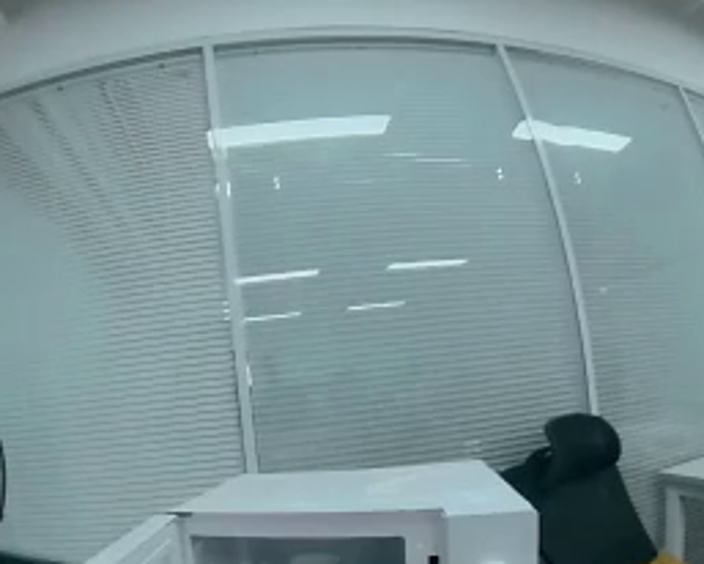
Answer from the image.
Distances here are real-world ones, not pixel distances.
The distance of the spot at (x=127, y=381) from the spot at (x=527, y=535) is about 101.1cm.
Measured point to point, the spot at (x=23, y=102) and the spot at (x=598, y=272) are 209.2cm apart.
The spot at (x=23, y=102) is at a depth of 119.5cm.
When the spot at (x=127, y=381) and the spot at (x=467, y=201) are compared by distance to the camera, the closer is the spot at (x=127, y=381).
The vector from the spot at (x=67, y=494) to the spot at (x=467, y=201) has a length of 150.4cm.
The camera is separated from the spot at (x=527, y=535) by 37.6cm.
